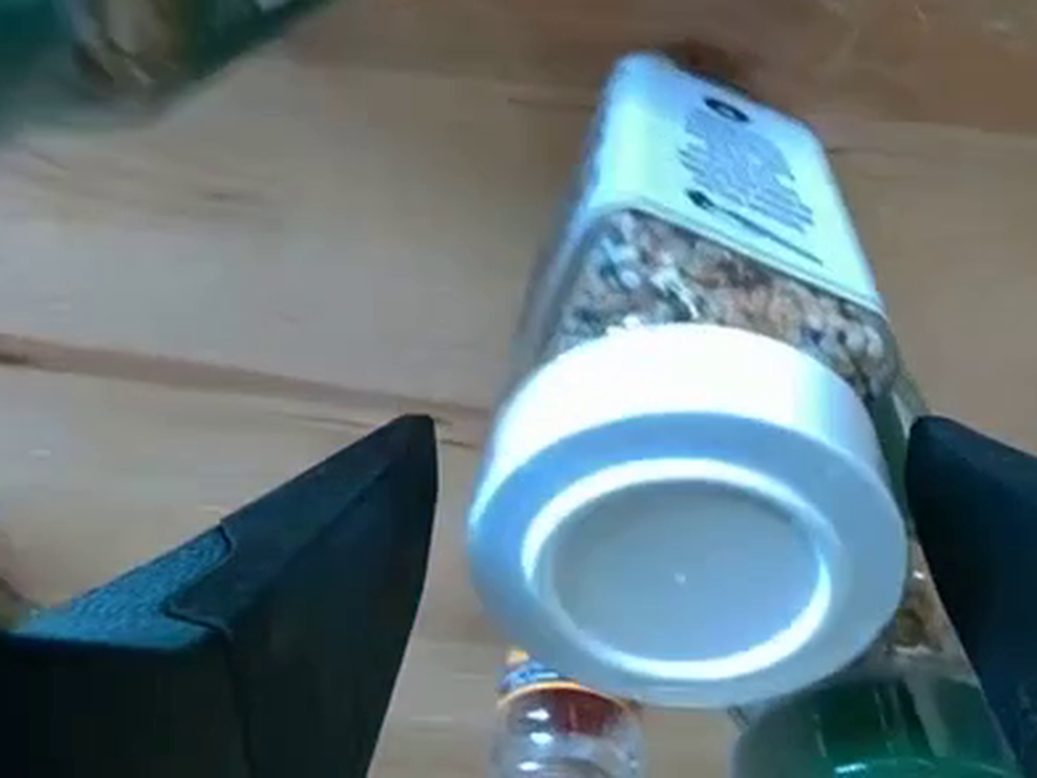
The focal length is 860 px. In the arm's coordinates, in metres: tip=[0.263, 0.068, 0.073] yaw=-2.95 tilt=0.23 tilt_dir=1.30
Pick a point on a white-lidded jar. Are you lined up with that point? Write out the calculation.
White-lidded jar: pixel (689, 527)
Going straight down, the gripper lands at: (679, 451)
Error right in the image ≈ 0.000 m
Error up in the image ≈ 0.011 m, ignoring height (the point only appears below the landing spot because of the viewpoint)
Image right, in the arm's axes = (cos(yaw), sin(yaw)) = (cos(-2.95), sin(-2.95)) = (-0.982, -0.190)
Image up, in the arm's axes = (-sin(yaw), cos(yaw)) = (0.190, -0.982)
Move = error right * image right + error up * image up = 0.000 * (-0.982, -0.190) + 0.011 * (0.190, -0.982) = (0.002, -0.011) m
New position = tip + move = (0.263, 0.068) + (0.002, -0.011) = (0.265, 0.057) m
Length of the move = sqrt(0.002^2 + (-0.011)^2) = 0.011 m
Lined up (within 0.02 m)? 0.011 < 0.02, so yes
